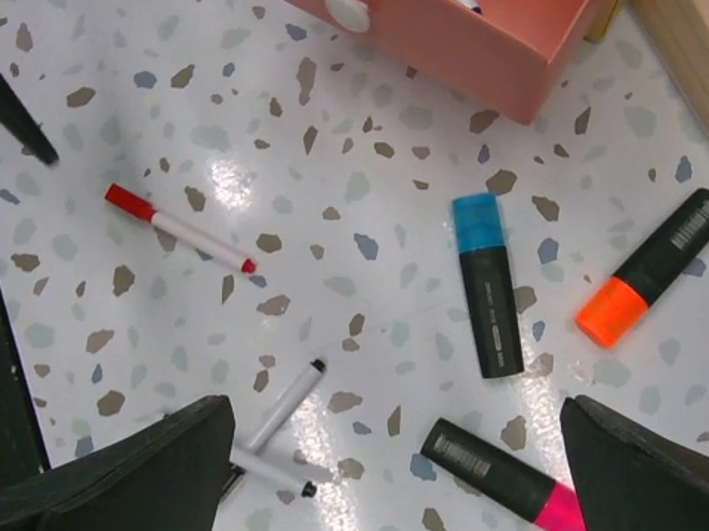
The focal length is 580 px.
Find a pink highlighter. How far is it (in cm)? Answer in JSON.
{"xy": [495, 472], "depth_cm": 31.9}
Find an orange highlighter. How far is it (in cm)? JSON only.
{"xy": [635, 286], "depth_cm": 31.9}
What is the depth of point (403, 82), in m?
0.359
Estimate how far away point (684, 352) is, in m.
0.328
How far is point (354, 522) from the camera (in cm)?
33.9
